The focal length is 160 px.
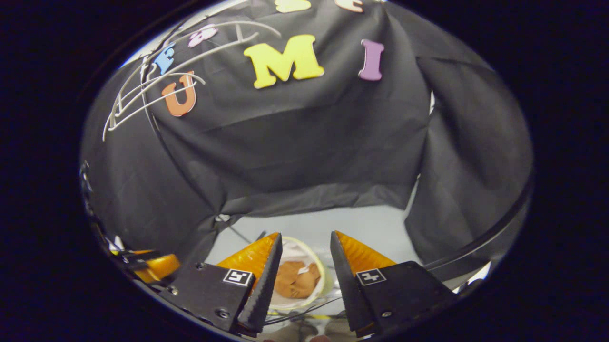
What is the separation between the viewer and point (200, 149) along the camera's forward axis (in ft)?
2.595

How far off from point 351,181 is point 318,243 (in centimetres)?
58.8

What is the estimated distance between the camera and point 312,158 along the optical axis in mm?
983

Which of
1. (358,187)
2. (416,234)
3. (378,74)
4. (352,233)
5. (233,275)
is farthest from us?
(358,187)

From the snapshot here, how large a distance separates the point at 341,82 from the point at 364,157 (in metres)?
0.575

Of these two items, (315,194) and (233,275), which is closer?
(233,275)

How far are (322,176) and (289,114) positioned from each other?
0.581m

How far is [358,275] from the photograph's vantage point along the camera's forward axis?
0.066 metres

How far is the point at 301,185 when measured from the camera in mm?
1194

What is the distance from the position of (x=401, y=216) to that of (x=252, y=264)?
44.74 inches

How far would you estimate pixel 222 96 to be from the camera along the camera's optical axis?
0.587 m

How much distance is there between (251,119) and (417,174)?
1121mm

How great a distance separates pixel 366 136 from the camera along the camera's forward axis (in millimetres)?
858

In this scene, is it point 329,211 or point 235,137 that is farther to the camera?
point 329,211

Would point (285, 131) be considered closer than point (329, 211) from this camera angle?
Yes

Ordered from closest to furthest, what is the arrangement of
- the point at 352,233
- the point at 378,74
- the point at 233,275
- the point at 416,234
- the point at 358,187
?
the point at 233,275 < the point at 378,74 < the point at 416,234 < the point at 352,233 < the point at 358,187

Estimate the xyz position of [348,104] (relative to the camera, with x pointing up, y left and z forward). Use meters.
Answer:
(0.421, -0.220, 0.704)

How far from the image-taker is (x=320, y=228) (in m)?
1.088

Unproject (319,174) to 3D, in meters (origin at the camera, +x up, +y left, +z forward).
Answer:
(0.005, -0.093, 1.100)

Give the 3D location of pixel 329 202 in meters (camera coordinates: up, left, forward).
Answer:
(-0.247, -0.189, 1.184)

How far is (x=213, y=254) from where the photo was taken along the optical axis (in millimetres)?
1034

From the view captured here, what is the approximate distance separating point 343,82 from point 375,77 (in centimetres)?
18.7

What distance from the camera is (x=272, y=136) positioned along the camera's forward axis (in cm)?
82.4
